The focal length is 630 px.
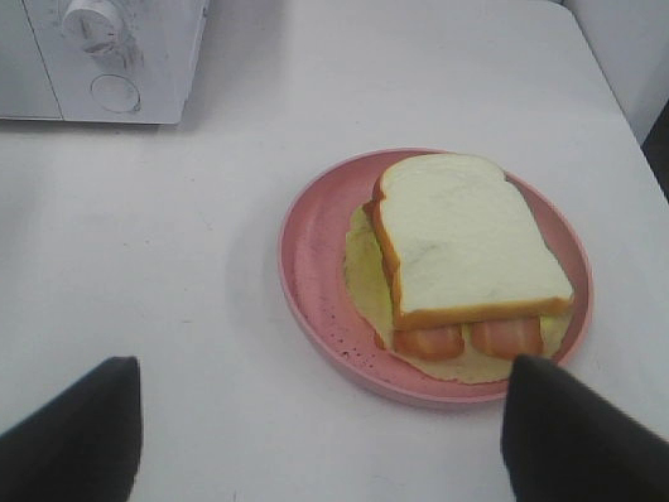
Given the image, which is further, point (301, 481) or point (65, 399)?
point (301, 481)

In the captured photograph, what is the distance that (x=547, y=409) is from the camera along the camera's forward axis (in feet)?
0.338

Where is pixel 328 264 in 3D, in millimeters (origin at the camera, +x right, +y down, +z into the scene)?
(-4, 9, 439)

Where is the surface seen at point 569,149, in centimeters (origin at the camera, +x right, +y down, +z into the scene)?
(20.1, -8.7, 54.3)

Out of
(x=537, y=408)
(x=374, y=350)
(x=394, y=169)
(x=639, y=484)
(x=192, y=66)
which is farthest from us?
(x=192, y=66)

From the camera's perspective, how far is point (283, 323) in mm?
416

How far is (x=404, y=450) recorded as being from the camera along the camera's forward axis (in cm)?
36.7

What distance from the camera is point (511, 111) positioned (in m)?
0.571

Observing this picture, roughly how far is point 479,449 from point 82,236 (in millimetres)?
305

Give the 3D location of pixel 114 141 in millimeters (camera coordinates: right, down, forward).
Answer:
(-181, -90, 518)

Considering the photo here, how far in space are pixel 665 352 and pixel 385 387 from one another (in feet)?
0.639

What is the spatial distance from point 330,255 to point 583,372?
181mm

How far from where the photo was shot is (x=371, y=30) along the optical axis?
25.30 inches

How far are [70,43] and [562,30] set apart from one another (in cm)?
48.3

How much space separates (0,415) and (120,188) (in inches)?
7.38

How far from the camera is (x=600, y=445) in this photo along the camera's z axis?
0.289 ft

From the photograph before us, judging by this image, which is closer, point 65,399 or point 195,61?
point 65,399

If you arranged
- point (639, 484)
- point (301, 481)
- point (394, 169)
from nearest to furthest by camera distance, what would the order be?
point (639, 484), point (301, 481), point (394, 169)

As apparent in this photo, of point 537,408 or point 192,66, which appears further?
point 192,66

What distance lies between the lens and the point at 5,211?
1.524 ft

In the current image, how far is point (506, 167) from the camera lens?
1.720ft

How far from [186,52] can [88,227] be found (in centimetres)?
16.7

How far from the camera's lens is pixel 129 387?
11.0 cm
